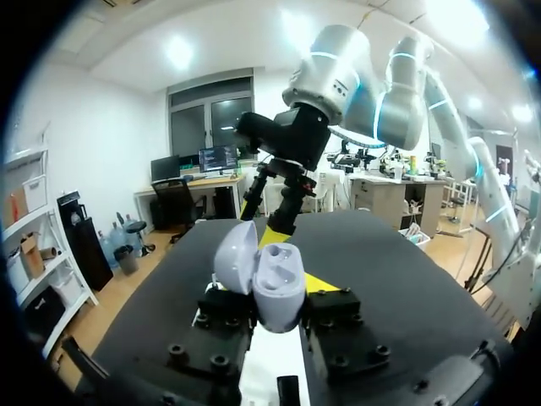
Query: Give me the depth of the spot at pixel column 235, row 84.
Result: 97.1 in.
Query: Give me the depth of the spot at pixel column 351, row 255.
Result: 14.7 in.
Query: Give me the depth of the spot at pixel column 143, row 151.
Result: 84.6 in.
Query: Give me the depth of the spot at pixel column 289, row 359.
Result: 6.1 in.
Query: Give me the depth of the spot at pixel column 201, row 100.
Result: 99.8 in.
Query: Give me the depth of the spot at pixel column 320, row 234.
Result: 19.4 in.
